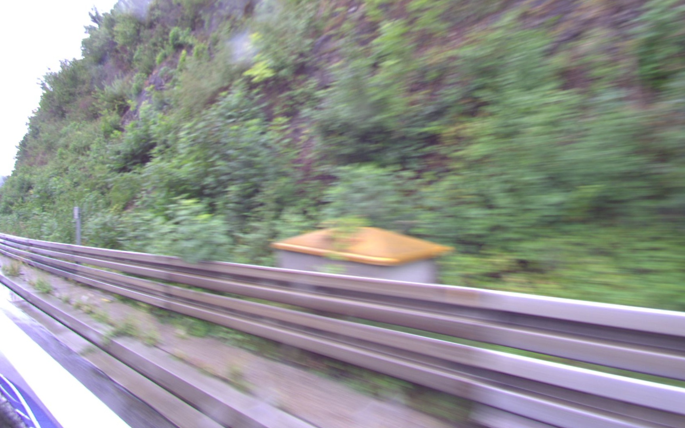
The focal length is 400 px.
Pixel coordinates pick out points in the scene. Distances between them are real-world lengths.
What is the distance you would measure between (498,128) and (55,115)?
45.6 m

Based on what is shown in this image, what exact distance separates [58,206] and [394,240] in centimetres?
2140

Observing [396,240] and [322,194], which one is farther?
[322,194]

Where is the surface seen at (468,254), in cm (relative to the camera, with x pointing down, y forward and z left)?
(50, 503, -160)

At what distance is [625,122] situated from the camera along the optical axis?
4605mm

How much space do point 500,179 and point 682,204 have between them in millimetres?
1969

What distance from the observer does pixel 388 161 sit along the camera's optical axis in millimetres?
6851

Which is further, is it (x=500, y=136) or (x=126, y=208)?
(x=126, y=208)

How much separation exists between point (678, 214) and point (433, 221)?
8.57 feet

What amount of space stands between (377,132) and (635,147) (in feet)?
11.7

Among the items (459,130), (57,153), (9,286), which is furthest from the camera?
(57,153)

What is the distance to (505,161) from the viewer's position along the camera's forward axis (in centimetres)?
615

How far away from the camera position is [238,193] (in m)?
8.46

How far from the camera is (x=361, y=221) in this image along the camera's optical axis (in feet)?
13.7

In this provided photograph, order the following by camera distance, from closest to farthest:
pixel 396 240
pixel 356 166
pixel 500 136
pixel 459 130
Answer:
pixel 396 240 → pixel 500 136 → pixel 459 130 → pixel 356 166

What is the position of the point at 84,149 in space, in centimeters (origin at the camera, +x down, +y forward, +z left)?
(-427, 2682, 1766)

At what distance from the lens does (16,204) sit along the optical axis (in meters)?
25.6

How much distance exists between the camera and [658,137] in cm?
466

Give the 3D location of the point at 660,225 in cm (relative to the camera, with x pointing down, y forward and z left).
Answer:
(12, 439, -350)

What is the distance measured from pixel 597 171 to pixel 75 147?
102 ft

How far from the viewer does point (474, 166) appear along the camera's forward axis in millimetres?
5965

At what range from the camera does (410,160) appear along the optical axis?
258 inches

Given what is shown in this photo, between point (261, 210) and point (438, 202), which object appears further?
point (261, 210)
